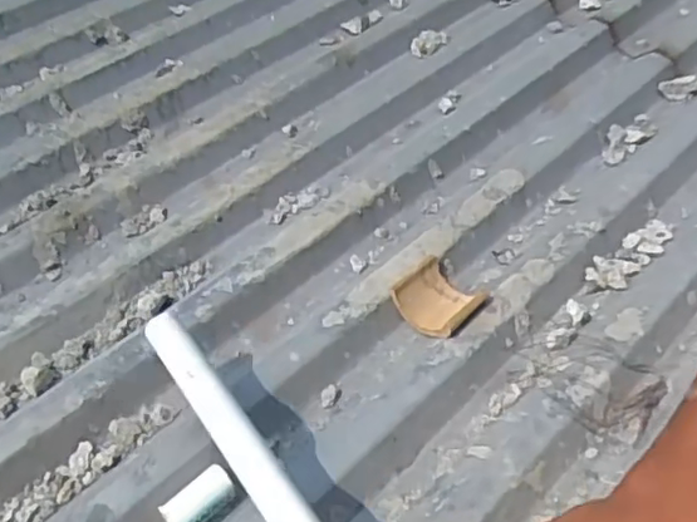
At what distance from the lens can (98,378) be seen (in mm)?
531

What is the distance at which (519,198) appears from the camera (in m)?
0.698

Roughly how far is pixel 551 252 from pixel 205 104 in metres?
0.383

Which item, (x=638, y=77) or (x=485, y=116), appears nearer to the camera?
(x=485, y=116)

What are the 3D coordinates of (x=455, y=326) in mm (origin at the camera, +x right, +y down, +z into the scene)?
(83, 52, 580)

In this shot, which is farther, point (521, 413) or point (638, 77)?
point (638, 77)

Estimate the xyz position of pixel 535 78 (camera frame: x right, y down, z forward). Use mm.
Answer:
(199, -195, 795)

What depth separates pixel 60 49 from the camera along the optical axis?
816mm

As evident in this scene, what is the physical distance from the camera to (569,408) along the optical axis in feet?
1.795

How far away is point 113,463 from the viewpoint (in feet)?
1.672

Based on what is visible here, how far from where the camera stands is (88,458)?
509 millimetres

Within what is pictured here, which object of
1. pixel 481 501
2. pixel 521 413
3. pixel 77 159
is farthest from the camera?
pixel 77 159

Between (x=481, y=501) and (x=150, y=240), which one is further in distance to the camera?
(x=150, y=240)

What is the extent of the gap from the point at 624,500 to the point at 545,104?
0.518m

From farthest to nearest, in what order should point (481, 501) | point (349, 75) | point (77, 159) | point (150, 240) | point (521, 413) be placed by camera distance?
point (349, 75), point (77, 159), point (150, 240), point (521, 413), point (481, 501)

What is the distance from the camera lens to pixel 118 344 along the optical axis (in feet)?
1.854

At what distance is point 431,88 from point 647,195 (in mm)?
246

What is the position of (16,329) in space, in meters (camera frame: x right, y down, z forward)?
(-0.257, 0.053, 0.555)

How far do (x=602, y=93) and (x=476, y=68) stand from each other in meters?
0.137

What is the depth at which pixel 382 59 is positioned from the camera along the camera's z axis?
32.67 inches

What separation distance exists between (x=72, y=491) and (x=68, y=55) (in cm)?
52.2

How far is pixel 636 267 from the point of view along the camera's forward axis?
0.657 meters

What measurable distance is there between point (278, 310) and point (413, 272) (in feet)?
0.383
